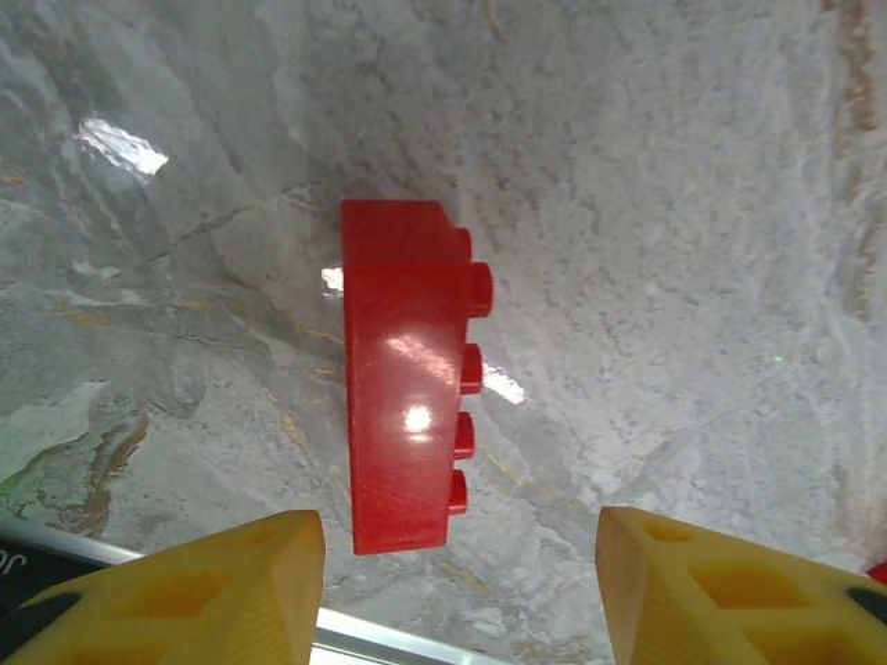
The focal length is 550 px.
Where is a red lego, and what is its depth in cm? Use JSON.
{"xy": [413, 284], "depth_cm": 8.0}
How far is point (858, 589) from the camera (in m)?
0.06
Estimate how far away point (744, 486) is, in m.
0.17
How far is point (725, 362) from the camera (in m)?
0.14
